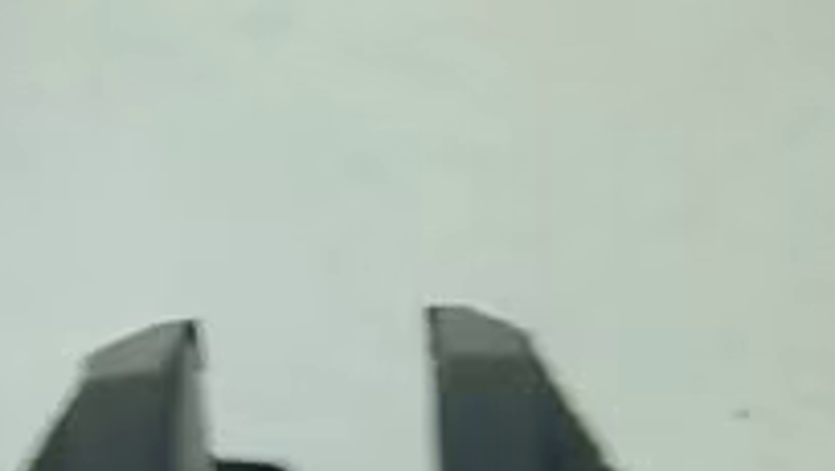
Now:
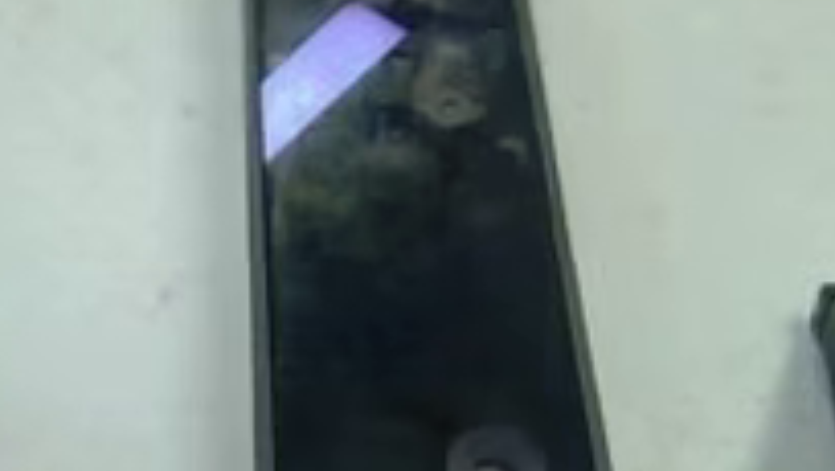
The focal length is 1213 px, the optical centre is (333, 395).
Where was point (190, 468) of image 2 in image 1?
out of view
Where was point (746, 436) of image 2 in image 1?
out of view
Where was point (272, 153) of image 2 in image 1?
out of view
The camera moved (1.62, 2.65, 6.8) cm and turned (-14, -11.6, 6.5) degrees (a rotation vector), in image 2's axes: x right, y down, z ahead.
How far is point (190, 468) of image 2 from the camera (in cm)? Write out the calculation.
Same point in image 1: out of view, so can't triangulate
Estimated depth ≈ 11.1 cm
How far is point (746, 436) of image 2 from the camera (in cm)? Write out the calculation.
Same point in image 1: out of view, so can't triangulate
Estimated depth ≈ 11.0 cm
